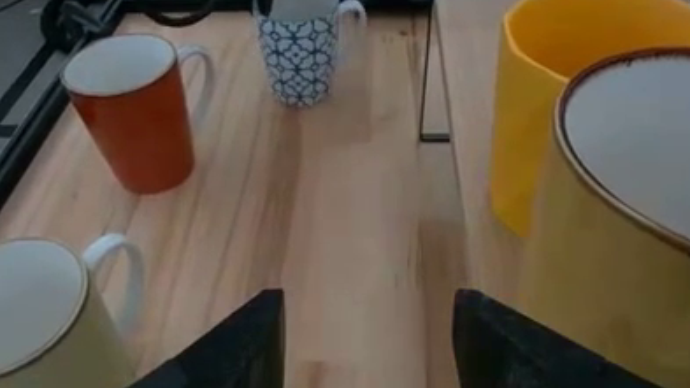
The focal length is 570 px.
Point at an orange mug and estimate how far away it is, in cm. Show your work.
Pixel: (122, 78)
Opposite edges: (116, 35), (193, 169)
Span in the image = √((193 - 116)² + (169 - 35)²) = 155 px
Physical span ≈ 13.4 cm
Distance = focal length × physical span / span in the image = 570 × 13.4 / 155 = 49.3 cm
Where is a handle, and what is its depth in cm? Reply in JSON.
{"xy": [109, 241], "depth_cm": 36.4}
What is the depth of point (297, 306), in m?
0.44
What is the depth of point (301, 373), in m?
0.40
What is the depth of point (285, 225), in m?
0.50
